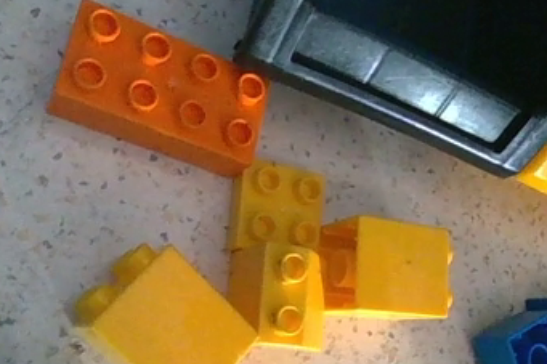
Prompt: Width across the orange brick @ <138, 85>, please.
Response: approximately 3.5 cm

Prompt: From end to end, how long is the orange brick @ <138, 85>?
Response: approximately 6.3 cm

